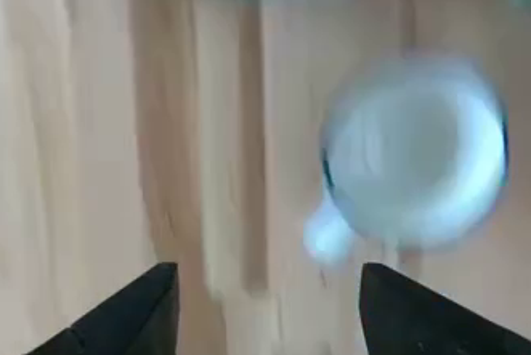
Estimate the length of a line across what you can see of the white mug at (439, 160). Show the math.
Actual span ~ 8.4 cm
Opposite edges: (323, 160), (506, 160)
Span in pixels = 506 - 323 = 183 px
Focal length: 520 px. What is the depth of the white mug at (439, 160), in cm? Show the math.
Distance = focal length * actual span / span in pixels = 520 * 8.4 / 183 = 23.9 cm
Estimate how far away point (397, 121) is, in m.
0.24
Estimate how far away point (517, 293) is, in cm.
35.0
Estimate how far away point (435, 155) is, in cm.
24.8
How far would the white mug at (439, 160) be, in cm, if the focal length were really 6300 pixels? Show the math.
Distance = focal length * actual span / span in pixels = 6300 * 8.4 / 183 = 289.2 cm
